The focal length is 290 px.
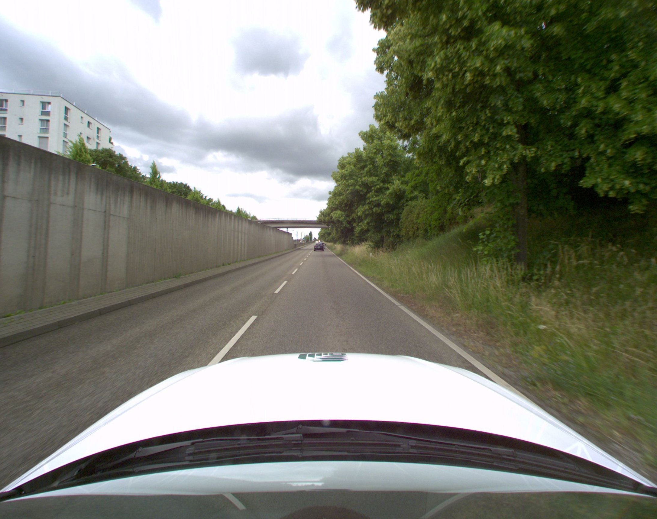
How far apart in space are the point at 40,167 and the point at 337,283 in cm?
888

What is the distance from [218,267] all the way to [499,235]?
14444mm

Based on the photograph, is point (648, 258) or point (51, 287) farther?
point (51, 287)

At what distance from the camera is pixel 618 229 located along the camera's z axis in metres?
6.48

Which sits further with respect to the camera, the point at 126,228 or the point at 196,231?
the point at 196,231

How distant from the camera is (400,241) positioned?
2099cm

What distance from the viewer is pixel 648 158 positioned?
442cm

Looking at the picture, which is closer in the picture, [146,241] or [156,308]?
[156,308]

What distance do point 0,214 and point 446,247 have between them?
12892mm

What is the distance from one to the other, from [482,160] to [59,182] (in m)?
8.87

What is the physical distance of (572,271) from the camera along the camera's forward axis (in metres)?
5.99

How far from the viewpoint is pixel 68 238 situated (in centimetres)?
660

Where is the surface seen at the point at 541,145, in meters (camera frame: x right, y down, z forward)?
(4.00, -2.13, 5.56)

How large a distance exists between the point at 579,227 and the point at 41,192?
1269cm

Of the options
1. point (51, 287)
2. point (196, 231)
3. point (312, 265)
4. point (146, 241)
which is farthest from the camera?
point (312, 265)

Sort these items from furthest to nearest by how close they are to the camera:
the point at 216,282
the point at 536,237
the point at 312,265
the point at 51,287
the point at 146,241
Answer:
the point at 312,265
the point at 216,282
the point at 146,241
the point at 536,237
the point at 51,287

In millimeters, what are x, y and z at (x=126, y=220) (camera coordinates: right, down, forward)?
(-6132, -1159, 8599)

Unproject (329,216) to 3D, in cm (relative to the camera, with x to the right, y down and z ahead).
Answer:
(5, -495, 3380)

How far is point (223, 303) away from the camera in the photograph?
764 cm

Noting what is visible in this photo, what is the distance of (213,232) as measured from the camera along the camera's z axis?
51.9 feet

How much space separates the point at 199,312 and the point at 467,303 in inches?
233

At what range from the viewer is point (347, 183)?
19491mm

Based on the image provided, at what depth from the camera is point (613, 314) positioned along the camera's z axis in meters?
4.70
